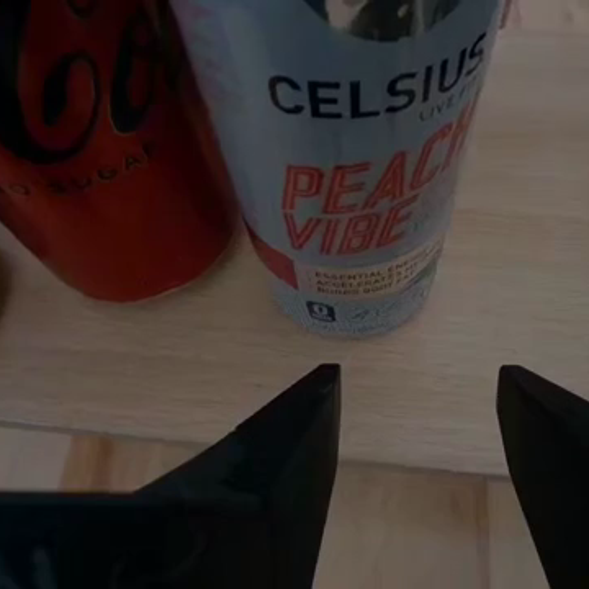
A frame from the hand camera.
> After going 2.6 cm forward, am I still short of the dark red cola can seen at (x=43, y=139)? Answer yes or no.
No
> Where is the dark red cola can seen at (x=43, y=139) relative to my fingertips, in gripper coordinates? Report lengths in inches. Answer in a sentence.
The fingertips will meet the dark red cola can seen at (x=43, y=139) after a gripper-frame move of 3.1 in to the left, 1.9 in up and 0.6 in forward.
